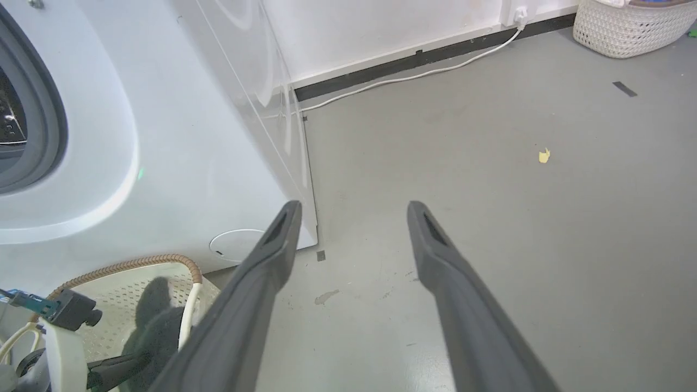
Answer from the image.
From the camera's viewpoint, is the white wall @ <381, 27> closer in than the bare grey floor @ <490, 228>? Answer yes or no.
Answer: No.
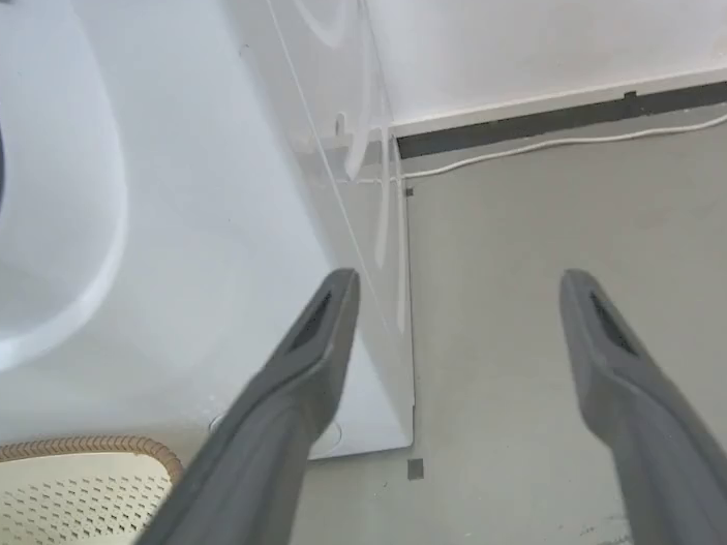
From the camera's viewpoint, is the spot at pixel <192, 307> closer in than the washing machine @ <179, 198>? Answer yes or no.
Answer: No.
